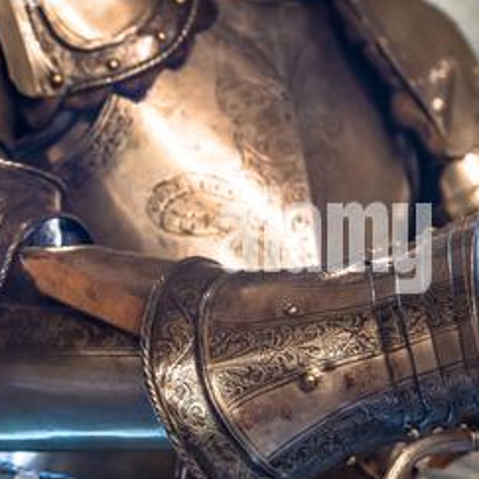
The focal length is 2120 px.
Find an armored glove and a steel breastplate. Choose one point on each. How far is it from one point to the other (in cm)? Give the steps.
Armored glove: pixel (407, 349), depth ≈ 113.2 cm
Steel breastplate: pixel (227, 164), depth ≈ 141.4 cm
Offset in the image plane ≈ 15.6 cm
Depth offset = 141.4 − 113.2 = 28.2 cm
Straight-line distance = √(offset in the image plane² + depth offset²) = √(15.6² + 28.2²) = 32.2 cm
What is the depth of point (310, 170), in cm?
145.3
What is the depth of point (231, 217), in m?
1.395
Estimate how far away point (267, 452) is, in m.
1.160
